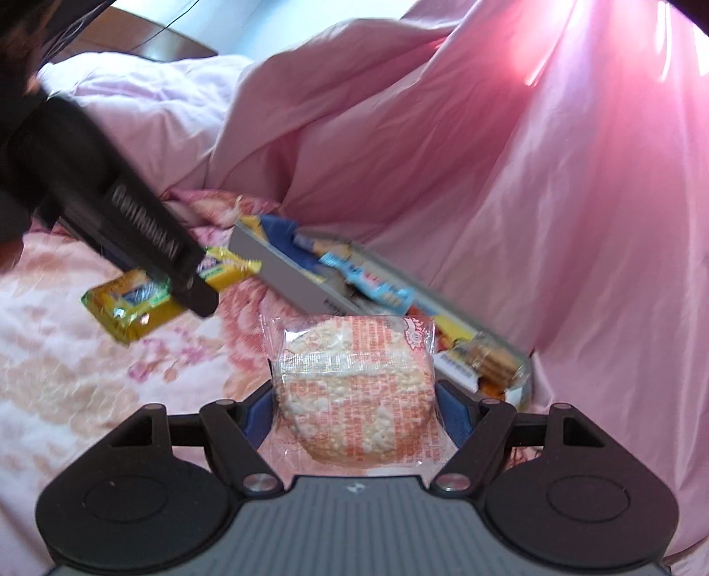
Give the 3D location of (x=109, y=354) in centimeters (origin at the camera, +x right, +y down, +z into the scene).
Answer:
(-20.7, 4.0, 21.3)

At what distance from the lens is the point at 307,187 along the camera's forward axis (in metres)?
0.508

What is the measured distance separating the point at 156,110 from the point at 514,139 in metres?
0.544

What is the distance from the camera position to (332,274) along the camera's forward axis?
307 mm

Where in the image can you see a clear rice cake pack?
(355, 390)

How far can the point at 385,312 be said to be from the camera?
27.9 cm

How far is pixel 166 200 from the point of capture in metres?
0.407

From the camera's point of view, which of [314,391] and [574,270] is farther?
[574,270]

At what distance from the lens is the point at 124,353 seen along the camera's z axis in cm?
22.4

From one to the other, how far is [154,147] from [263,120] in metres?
0.171

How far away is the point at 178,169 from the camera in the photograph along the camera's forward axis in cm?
39.7

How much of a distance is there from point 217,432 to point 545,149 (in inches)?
19.77

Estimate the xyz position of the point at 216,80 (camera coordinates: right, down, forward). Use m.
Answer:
(-0.318, -0.505, 0.554)

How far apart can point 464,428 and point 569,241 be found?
1.365ft

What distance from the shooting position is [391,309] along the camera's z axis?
286mm

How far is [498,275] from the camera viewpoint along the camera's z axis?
44.1cm

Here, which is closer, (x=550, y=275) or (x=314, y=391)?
(x=314, y=391)

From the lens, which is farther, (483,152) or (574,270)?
(483,152)
